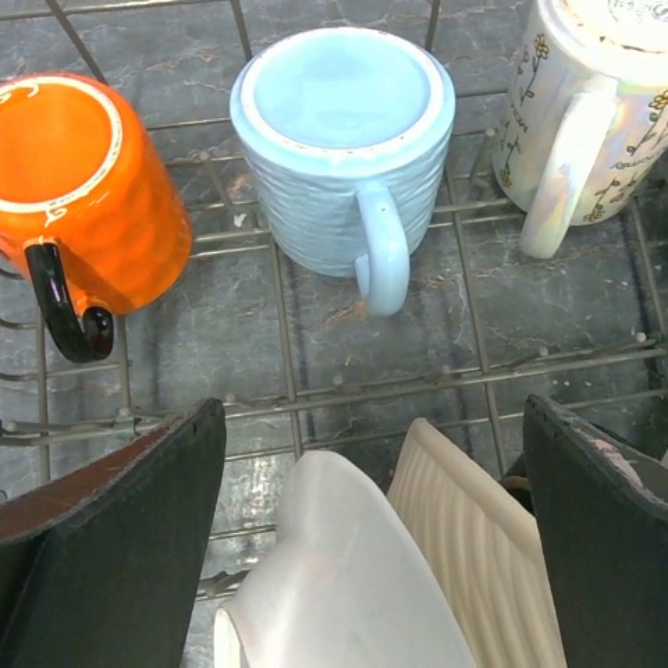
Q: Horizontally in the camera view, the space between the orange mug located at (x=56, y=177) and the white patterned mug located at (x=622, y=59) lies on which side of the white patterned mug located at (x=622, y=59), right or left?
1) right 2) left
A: 2
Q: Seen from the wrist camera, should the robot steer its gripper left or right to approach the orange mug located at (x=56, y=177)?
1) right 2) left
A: 2
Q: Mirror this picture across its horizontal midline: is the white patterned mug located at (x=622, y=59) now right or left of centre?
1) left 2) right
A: 2
